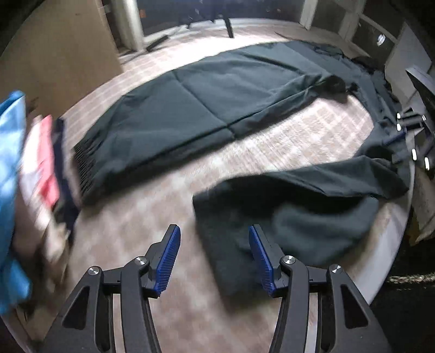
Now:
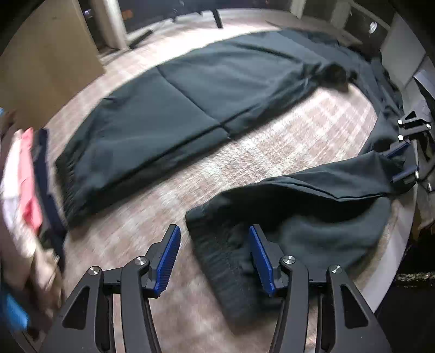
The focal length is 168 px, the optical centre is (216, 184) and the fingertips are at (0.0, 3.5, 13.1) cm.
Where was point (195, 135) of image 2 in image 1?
[204, 133]
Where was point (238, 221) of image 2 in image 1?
[238, 205]
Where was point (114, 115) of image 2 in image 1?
[133, 110]
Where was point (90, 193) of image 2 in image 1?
[108, 176]
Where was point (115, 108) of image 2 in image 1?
[134, 105]
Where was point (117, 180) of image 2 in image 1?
[134, 166]
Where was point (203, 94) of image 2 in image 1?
[212, 98]
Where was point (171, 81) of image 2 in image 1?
[185, 85]
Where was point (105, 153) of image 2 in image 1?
[124, 142]
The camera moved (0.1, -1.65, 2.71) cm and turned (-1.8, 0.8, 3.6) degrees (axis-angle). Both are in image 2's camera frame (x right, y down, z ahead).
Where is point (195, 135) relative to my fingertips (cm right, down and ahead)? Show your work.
In image 1: (204, 133)
Lens distortion: small
Without the rotation = (204, 133) rotated by (1.8, -0.8, -3.6) degrees = (198, 128)
Parallax in y = 128 - 135 = -7 px, too small to triangulate
Depth by eye ≈ 17.0 cm
Right of the camera ≈ -2.2 cm
Down from the camera ≈ -5.1 cm
Offset = (right, down, depth) - fingertips = (-2.2, -5.1, 17.0) - (0.0, 3.5, 13.1) = (-2.2, -8.6, 3.9) cm
Between the fingers? no
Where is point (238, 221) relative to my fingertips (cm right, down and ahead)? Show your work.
In image 1: (238, 205)
Lens distortion: small
Without the rotation = (238, 205) rotated by (1.8, -0.8, -3.6) degrees = (237, 198)
Parallax in y = 198 - 221 = -23 px
Pixels from centre = 198 - 184 = 14 px
Depth = (focal length · move down - pixels from centre · move ahead) / parallax = (168 · (-1.65) - 14 · 2.71) / (-23) = (-277.2 - 37.94) / (-23) = -315.14 / (-23) = 13.7 cm
Right of the camera = (x - centre x) · depth / focal length = (238 - 216) · 13.7 / 168 = 1.8 cm
Down from the camera = (y - centre y) · depth / focal length = (221 - 184) · 13.7 / 168 = 3.0 cm
Offset = (right, down, depth) - fingertips = (1.8, 3.0, 13.7) - (0.0, 3.5, 13.1) = (1.8, -0.5, 0.6) cm
Between the fingers? maybe
